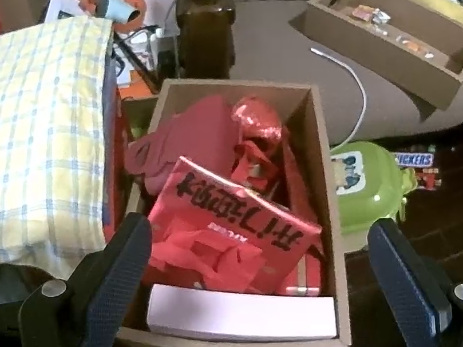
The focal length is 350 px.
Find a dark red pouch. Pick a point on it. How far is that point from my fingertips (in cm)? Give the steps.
Where the fingertips would meet: pixel (263, 221), depth: about 12.9 cm
Dark red pouch: pixel (201, 140), depth: about 36.4 cm
Ahead = object depth - fingertip depth = 36.4 - 12.9 = 23.5 cm
Right of the fingertips: about -6.3 cm
Down from the fingertips: about -2.0 cm
Distance = sqrt(ahead^2 + right^2 + down^2) = sqrt(23.5^2 + (-6.3)^2 + (-2.0)^2) = 24.4 cm
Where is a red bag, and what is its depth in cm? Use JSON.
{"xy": [229, 214], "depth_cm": 31.8}
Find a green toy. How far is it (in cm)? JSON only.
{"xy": [369, 186], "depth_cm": 64.0}
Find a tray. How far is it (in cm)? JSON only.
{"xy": [390, 43], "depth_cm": 64.8}
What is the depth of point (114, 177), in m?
0.445
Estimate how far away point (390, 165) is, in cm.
67.9
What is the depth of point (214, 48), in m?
0.599
